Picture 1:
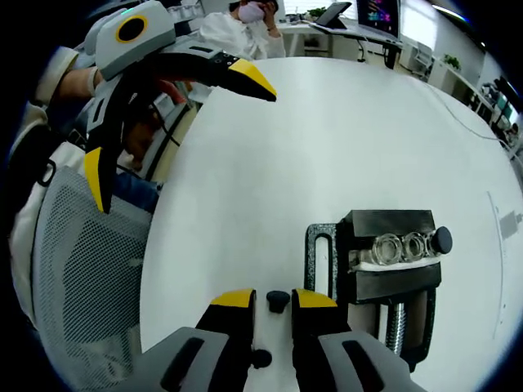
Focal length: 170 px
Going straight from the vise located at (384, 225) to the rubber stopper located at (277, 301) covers 95 millimetres.
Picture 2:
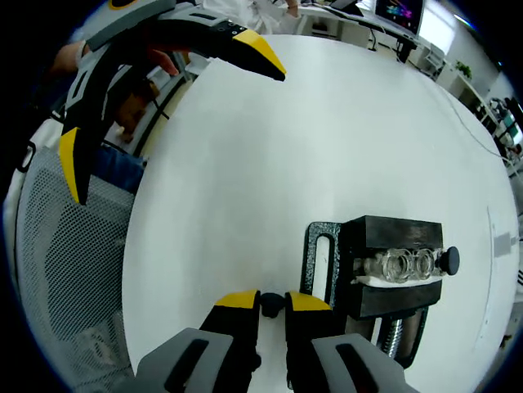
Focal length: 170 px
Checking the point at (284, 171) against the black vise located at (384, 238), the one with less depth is the black vise located at (384, 238).
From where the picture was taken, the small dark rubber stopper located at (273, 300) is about 111 millimetres away.
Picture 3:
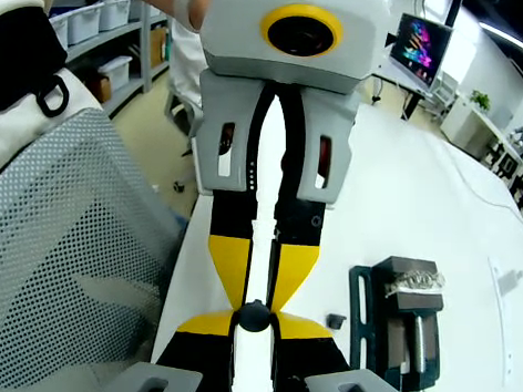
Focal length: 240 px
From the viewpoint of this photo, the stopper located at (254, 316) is 112 millimetres away.
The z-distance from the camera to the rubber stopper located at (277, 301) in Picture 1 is 118 millimetres.
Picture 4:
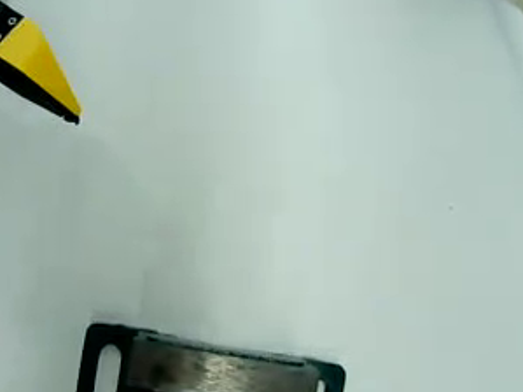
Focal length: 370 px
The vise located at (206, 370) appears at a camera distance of 130 millimetres.
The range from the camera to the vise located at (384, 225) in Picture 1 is 100 millimetres.
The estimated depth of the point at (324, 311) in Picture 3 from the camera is 208 millimetres.
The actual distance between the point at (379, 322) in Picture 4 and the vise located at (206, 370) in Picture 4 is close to 112 millimetres.
